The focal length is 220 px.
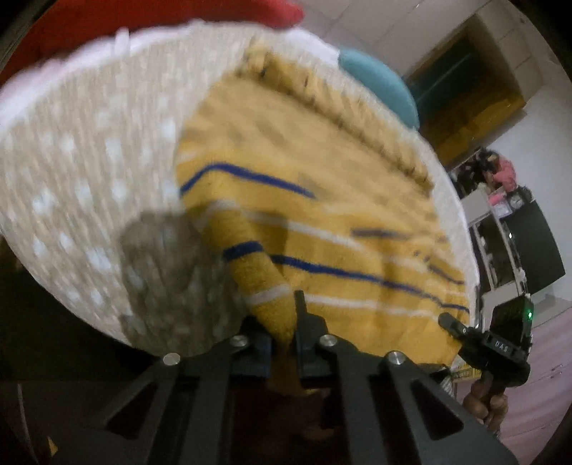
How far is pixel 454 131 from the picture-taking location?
1.99 meters

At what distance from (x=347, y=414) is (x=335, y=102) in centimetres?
35.7

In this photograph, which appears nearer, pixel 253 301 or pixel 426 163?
pixel 253 301

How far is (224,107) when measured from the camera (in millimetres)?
154

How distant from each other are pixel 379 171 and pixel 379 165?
0.075 ft

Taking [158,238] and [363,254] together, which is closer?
[158,238]

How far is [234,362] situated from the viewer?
2.56 inches

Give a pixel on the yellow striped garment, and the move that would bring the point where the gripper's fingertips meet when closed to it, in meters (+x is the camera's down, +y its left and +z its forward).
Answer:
[322, 214], offset (-0.050, -0.025, 0.007)

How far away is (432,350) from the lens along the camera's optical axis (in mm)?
162

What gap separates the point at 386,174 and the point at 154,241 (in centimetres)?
27.8

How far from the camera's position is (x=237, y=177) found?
4.48 inches

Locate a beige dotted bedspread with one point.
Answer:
(89, 161)

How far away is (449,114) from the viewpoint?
6.783 feet

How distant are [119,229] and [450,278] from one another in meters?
0.35

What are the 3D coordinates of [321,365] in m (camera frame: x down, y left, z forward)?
(0.041, -0.013, 0.063)

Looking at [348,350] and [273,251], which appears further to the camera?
[273,251]

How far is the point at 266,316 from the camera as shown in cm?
8.3

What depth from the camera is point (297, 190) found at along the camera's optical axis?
13.8cm

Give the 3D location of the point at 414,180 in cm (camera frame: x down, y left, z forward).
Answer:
(-10.4, -23.4, 33.1)
